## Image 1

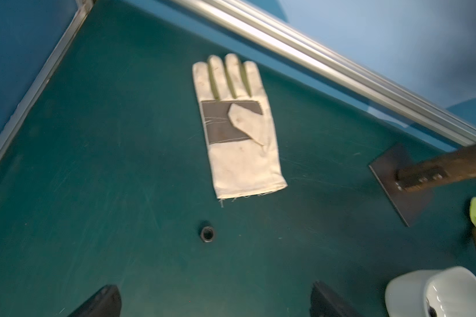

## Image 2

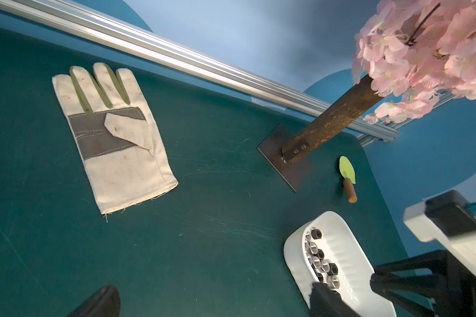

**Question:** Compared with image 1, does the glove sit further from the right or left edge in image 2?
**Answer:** right

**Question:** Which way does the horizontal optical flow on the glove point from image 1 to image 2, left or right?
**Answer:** left

